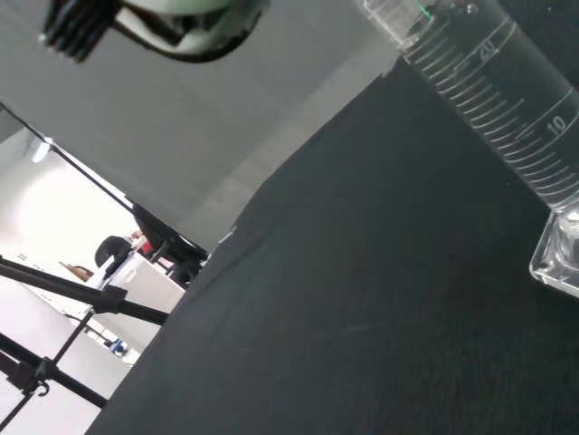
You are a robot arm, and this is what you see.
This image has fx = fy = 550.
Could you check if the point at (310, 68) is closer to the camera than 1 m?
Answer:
nope
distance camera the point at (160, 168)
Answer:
about 2.26 m
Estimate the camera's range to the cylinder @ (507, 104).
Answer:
about 0.15 m
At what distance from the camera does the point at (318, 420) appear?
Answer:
about 0.23 m
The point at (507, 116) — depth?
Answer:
about 0.15 m
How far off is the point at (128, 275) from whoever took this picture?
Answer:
about 2.67 m
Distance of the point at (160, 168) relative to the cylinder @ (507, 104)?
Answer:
about 2.21 m
